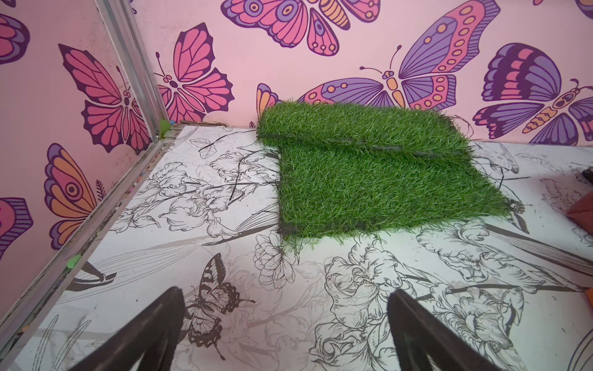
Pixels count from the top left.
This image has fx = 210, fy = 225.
the point at (79, 55) distance to camera	0.29 m
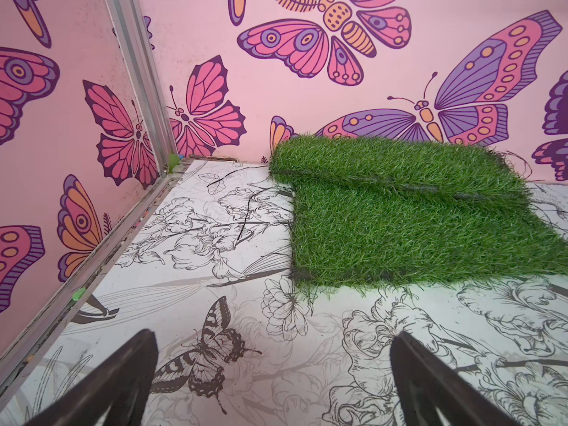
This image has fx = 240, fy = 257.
the point at (149, 213) distance to camera	0.34 m
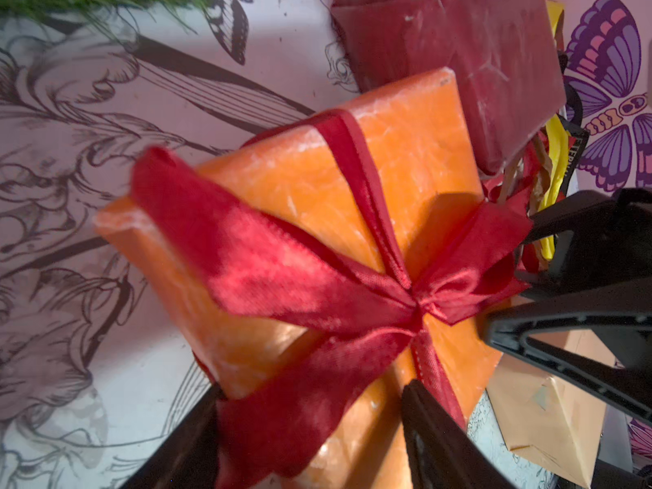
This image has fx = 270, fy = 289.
the point at (432, 294) distance to camera	0.09 m
